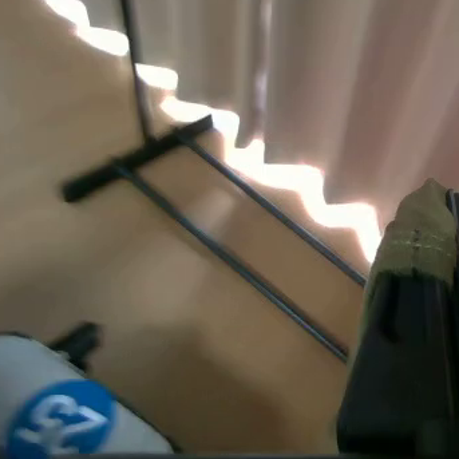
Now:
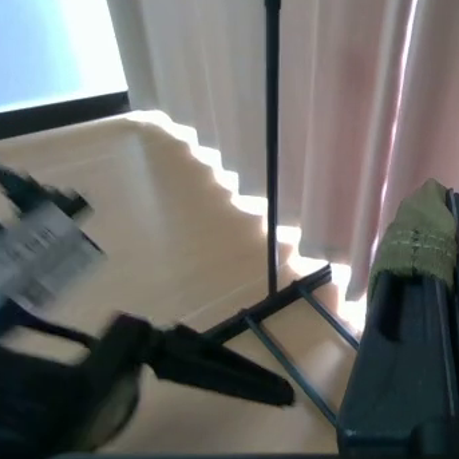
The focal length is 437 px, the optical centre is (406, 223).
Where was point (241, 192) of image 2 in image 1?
[92, 24]
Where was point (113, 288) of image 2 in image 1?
out of view
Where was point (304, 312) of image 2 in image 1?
[188, 160]
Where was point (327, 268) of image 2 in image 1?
[210, 116]
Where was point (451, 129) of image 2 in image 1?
out of view
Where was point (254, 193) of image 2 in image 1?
[108, 26]
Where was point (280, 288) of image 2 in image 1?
[154, 133]
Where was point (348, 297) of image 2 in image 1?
[238, 145]
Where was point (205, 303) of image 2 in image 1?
[62, 151]
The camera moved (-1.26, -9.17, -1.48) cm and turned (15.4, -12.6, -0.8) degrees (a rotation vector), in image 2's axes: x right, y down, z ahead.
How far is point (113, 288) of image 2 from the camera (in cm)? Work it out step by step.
Match in image 1: out of view, so can't triangulate
Depth by eye ≈ 107.8 cm
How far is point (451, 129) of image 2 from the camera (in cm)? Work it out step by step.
Match in image 1: out of view, so can't triangulate
Depth by eye ≈ 72.0 cm
